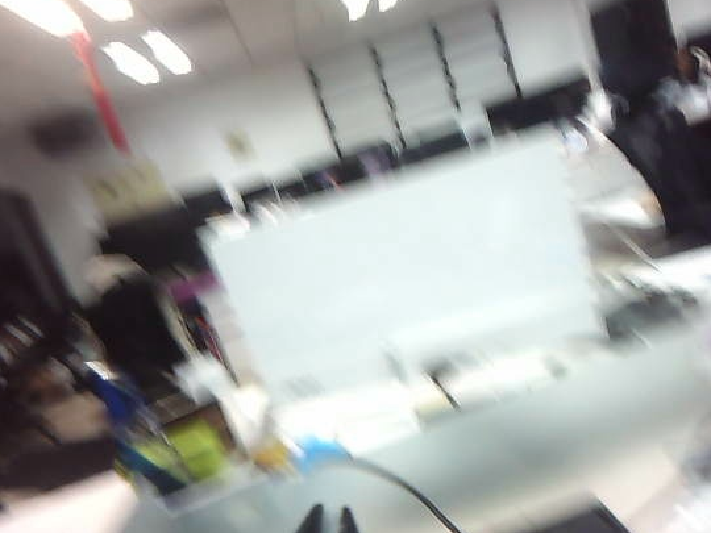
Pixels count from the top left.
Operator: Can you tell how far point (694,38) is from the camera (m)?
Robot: Approximately 4.50 meters.
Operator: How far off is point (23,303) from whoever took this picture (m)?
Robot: Approximately 3.77 meters.
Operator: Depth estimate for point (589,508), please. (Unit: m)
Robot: Approximately 0.71 meters.
